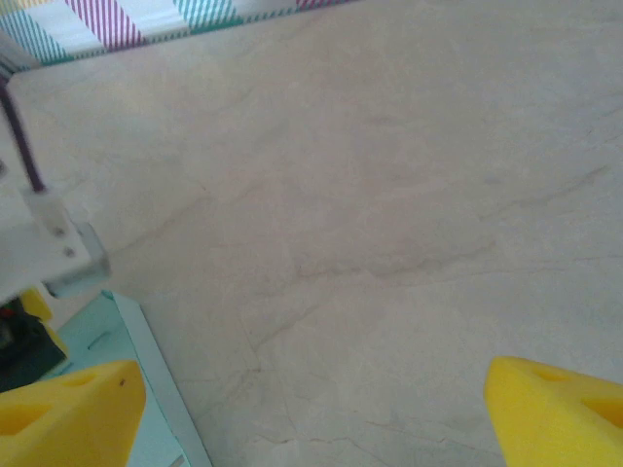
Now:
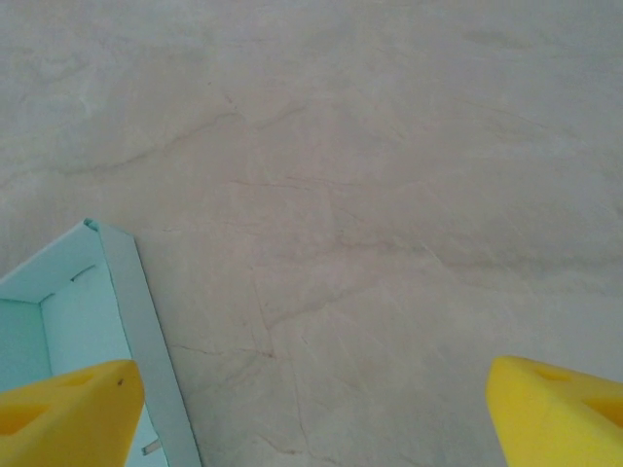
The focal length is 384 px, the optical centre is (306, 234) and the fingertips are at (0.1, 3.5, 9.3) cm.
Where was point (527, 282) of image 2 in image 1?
[431, 276]
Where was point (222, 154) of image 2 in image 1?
[203, 228]
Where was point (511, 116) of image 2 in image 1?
[403, 168]
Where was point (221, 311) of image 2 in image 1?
[216, 346]
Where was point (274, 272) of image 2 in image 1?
[254, 307]
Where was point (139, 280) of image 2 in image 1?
[148, 335]
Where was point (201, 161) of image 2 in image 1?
[187, 236]
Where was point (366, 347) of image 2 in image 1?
[329, 347]
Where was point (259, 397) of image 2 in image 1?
[254, 405]
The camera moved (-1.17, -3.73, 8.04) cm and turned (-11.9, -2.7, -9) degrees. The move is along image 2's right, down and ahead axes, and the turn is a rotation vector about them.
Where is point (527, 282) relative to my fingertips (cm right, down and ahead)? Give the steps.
In image 1: (431, 276)
Lens distortion: small
With the camera's turn undone = (431, 276) rotated by (11.9, 2.7, 9) degrees = (448, 217)
Disparity in x = 448 - 527 = -79 px
Pixels from centre = 448 - 306 = 142 px
Depth = (focal length × move right - pixels from centre × move ahead) / disparity = (384 × (-1.17) - 142 × 8.04) / (-79) = (-449.28 - 1141.68) / (-79) = -1590.96 / (-79) = 20.1 cm
Right of the camera = (x - centre x) × depth / focal length = (527 - 306) × 20.1 / 384 = 11.6 cm
Down from the camera = (y - centre y) × depth / focal length = (282 - 234) × 20.1 / 384 = 2.5 cm
From the fingertips = (right, down, depth) - fingertips = (11.6, 2.5, 20.1) - (0.1, 3.5, 9.3) = (11.5, -1.0, 10.8) cm
Is that point where the fingertips would close? no
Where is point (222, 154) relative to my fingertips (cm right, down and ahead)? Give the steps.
In image 1: (203, 228)
Lens distortion: small
With the camera's turn undone = (203, 228) rotated by (11.9, 2.7, 9) degrees = (228, 133)
Disparity in y = 133 - 154 = -21 px
Pixels from centre = 133 - 234 = -101 px
Depth = (focal length × move down - pixels from centre × move ahead) / disparity = (384 × (-3.73) - (-101) × 8.04) / (-21) = (-1432.32 - (-812.04)) / (-21) = -620.28 / (-21) = 29.5 cm
Right of the camera = (x - centre x) × depth / focal length = (222 - 306) × 29.5 / 384 = -6.5 cm
Down from the camera = (y - centre y) × depth / focal length = (154 - 234) × 29.5 / 384 = -6.1 cm
From the fingertips = (right, down, depth) - fingertips = (-6.5, -6.1, 29.5) - (0.1, 3.5, 9.3) = (-6.6, -9.6, 20.2) cm
Is that point where the fingertips would close? no
